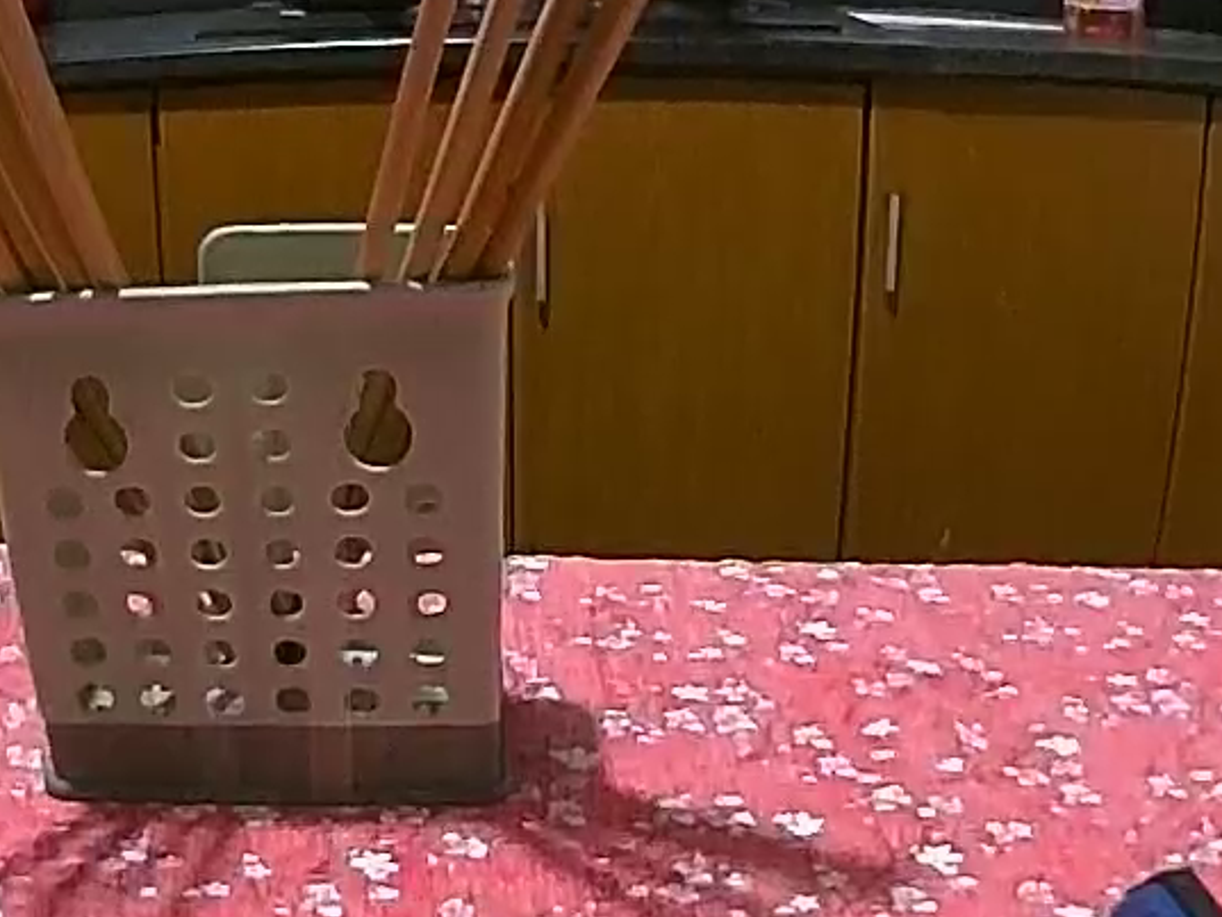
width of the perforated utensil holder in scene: 0.128 m.
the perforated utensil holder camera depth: 0.339 m.
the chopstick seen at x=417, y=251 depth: 0.318 m.
